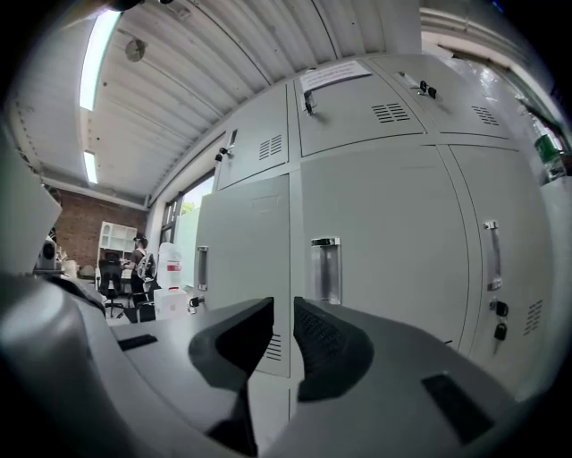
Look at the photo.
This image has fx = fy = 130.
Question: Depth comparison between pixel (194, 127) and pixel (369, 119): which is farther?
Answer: Pixel (194, 127).

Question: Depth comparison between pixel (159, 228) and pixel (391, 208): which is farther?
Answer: Pixel (159, 228).

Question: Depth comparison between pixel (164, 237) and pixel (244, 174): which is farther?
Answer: Pixel (164, 237).

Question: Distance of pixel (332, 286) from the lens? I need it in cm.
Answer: Approx. 18.8 cm.

